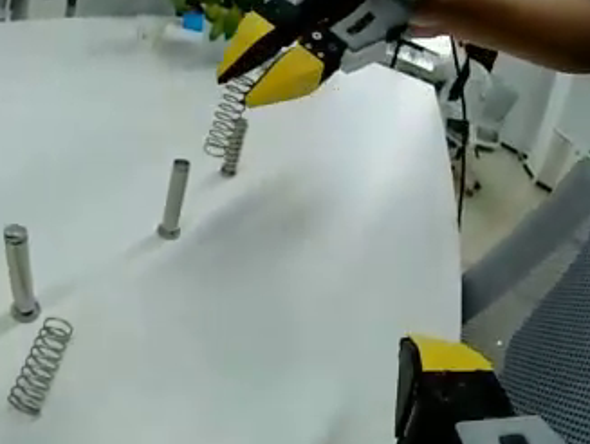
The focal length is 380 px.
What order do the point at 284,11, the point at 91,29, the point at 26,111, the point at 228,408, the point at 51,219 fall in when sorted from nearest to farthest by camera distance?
1. the point at 228,408
2. the point at 284,11
3. the point at 51,219
4. the point at 26,111
5. the point at 91,29

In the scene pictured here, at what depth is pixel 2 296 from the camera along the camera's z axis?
0.534 ft

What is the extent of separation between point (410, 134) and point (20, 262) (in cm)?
69.1

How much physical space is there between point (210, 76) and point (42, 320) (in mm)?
605

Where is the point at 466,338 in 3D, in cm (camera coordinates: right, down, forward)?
(17.0, 11.3, 33.0)

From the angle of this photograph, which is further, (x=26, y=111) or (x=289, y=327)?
(x=26, y=111)

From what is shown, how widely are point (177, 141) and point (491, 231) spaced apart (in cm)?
269.0

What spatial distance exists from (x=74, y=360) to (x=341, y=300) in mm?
174

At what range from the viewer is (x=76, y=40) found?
27.58 inches

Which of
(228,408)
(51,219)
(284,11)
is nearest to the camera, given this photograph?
(228,408)

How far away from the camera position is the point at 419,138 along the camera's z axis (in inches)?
27.95

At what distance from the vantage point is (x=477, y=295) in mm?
339

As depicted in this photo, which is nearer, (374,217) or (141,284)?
(141,284)

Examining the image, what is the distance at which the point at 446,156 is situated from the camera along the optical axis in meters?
0.669

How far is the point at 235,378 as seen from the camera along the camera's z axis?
187mm

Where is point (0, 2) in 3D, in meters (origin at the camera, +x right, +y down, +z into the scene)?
(-1.997, -1.527, 1.754)

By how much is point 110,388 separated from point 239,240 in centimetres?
15.3

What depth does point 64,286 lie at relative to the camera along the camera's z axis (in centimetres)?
18.9

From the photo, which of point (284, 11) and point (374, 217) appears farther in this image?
point (374, 217)

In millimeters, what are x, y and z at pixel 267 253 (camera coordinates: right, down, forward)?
(-19, 23, 283)

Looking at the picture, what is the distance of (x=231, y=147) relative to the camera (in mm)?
347

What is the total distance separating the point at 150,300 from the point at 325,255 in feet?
0.473

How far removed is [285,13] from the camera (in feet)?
0.681
